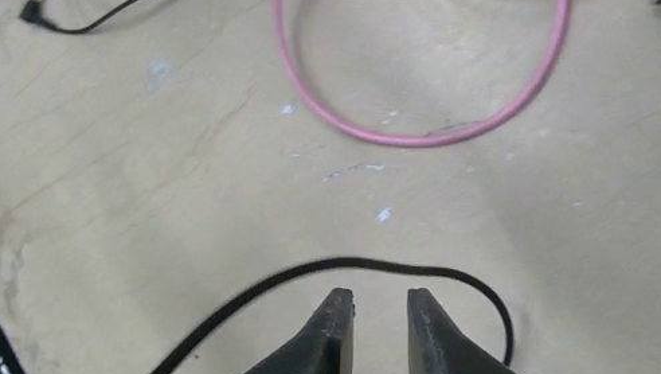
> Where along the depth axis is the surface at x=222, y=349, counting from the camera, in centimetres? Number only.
29.1
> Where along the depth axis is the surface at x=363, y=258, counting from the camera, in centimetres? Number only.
26.2
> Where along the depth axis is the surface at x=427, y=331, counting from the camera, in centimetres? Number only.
10.5
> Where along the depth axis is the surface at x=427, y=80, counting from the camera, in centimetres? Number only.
25.7
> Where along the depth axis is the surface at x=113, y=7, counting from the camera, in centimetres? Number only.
34.5
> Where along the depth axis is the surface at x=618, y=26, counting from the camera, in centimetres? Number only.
22.4
